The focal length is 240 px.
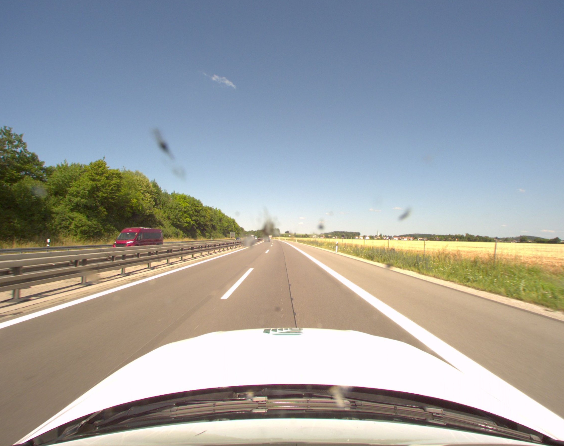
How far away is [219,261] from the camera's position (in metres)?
15.8

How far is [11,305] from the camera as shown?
5.51m

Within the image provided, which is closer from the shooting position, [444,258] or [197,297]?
[197,297]

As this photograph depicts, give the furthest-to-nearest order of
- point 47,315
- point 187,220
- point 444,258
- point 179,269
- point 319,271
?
point 187,220 > point 444,258 > point 179,269 > point 319,271 > point 47,315

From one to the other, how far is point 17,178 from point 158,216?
24.4 meters

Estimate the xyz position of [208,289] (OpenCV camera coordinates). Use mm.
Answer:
(-2193, 1960, 7141)

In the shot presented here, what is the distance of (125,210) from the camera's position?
42.3 meters

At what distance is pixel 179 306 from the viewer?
5.27 meters

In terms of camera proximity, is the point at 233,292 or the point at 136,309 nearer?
the point at 136,309

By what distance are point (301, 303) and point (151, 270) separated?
8999mm

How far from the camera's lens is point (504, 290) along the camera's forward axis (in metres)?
6.65

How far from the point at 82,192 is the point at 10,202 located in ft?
21.1

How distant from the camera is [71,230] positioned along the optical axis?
92.8ft

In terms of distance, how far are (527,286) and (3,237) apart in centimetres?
3469

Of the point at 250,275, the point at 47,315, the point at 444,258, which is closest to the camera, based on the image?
the point at 47,315

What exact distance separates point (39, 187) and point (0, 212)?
638 cm

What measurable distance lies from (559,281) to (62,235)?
127 feet

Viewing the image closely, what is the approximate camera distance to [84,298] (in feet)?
20.4

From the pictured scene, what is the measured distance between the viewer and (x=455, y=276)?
28.6 ft

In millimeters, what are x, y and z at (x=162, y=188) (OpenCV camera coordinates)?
(-29091, -8236, 59587)

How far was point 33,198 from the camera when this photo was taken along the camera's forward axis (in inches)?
959

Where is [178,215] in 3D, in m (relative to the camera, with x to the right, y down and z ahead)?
(-25.10, -1.64, 59.19)

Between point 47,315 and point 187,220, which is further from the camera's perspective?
point 187,220
